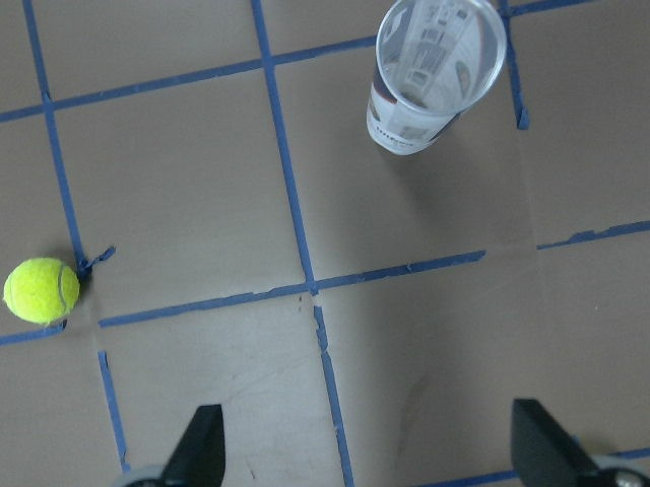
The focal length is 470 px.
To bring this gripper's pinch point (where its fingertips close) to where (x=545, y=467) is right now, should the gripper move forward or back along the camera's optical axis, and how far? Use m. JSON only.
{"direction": "back", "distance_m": 0.038}

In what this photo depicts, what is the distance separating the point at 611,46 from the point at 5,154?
0.645 m

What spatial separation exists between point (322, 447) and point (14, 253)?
1.300ft

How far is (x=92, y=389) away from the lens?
1.696 ft

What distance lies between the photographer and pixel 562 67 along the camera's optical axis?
18.82 inches

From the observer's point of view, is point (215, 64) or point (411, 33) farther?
point (215, 64)

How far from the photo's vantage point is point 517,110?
482 mm

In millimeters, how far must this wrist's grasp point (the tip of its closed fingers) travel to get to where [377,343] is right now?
346

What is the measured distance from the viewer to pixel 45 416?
521mm

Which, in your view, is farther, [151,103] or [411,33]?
[151,103]

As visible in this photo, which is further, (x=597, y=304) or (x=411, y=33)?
(x=597, y=304)

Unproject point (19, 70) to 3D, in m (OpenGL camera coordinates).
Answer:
(-0.329, 0.187, -0.501)

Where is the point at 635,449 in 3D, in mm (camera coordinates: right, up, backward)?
(326, -217, -496)

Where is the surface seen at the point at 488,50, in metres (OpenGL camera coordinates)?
(0.107, 0.131, -0.315)

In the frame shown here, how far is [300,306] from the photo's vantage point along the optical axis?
0.502m

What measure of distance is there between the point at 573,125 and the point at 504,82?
83 mm

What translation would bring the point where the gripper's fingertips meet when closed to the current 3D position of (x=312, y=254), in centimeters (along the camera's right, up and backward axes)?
(-2.9, 4.8, -33.9)

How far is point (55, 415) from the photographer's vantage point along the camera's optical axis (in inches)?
20.49

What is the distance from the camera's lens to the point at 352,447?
50.8 centimetres

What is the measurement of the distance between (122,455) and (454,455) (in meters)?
0.363

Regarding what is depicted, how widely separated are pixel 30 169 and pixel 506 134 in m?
0.505

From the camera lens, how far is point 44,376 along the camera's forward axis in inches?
20.41

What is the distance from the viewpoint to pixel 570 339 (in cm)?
49.2

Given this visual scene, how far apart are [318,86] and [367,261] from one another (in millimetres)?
189

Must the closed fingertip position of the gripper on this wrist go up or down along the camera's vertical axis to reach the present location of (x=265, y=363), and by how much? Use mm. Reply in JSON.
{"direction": "down", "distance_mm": 70}
